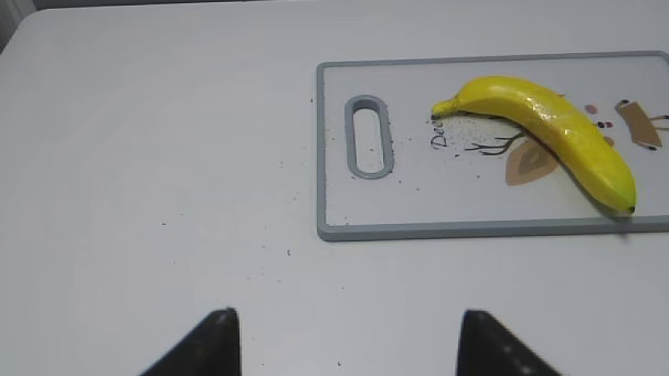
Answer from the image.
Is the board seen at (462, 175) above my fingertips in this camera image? yes
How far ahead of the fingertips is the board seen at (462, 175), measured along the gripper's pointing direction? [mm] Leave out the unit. 337
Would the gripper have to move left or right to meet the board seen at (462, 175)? right
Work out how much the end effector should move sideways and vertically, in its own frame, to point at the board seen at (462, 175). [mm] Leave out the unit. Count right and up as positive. 100, -64
